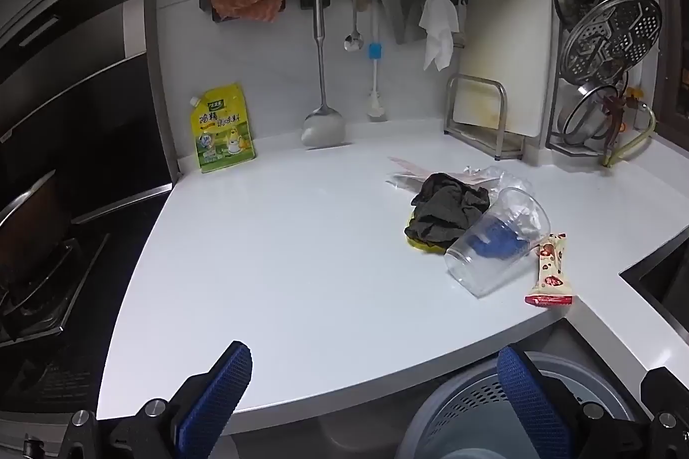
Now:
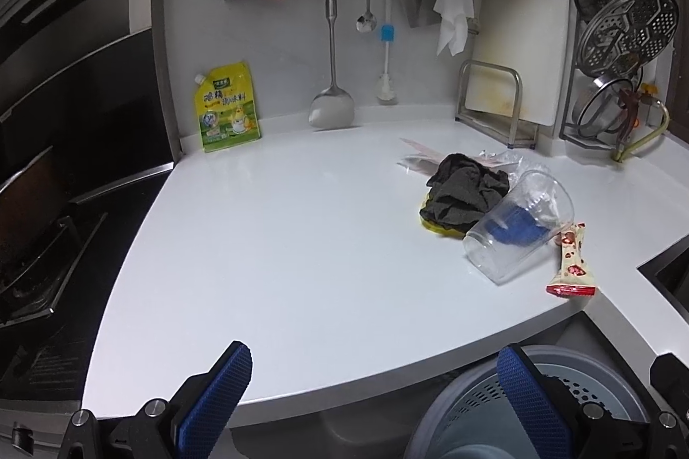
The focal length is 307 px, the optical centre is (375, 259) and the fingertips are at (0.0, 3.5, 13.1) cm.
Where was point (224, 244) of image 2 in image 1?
[224, 265]
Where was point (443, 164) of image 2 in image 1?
[426, 184]
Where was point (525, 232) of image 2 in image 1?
[505, 245]
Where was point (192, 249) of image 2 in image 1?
[194, 269]
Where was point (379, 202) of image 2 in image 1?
[368, 221]
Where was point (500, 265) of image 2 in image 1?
[479, 280]
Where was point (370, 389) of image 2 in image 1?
[363, 395]
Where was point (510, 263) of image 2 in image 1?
[489, 277]
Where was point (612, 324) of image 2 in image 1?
[594, 332]
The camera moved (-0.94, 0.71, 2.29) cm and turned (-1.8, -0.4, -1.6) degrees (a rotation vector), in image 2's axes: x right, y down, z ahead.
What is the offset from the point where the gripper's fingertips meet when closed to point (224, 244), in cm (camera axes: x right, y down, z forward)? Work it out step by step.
Same point in image 1: (224, 265)
Lens distortion: small
With the camera's turn undone = (224, 265) rotated by (1.8, 0.4, 1.6) degrees = (227, 251)
Parallax in y = 251 - 244 = 7 px, too small to triangulate
Depth ≈ 30.1 cm
Right of the camera ≈ -16.3 cm
Down from the camera ≈ -1.5 cm
From the fingertips = (right, down, depth) - fingertips = (-16.3, -1.5, 30.1) - (0.0, 3.5, 13.1) = (-16.3, -5.0, 17.0) cm
Between the fingers? no
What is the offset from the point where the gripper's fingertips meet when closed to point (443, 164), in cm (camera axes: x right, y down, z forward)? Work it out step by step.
Same point in image 1: (426, 184)
Lens distortion: too large to triangulate
Depth ≈ 32.2 cm
Right of the camera ≈ 7.4 cm
Down from the camera ≈ -10.4 cm
From the fingertips = (right, down, depth) - fingertips = (7.4, -10.4, 32.2) - (0.0, 3.5, 13.1) = (7.4, -13.9, 19.1) cm
Between the fingers? no
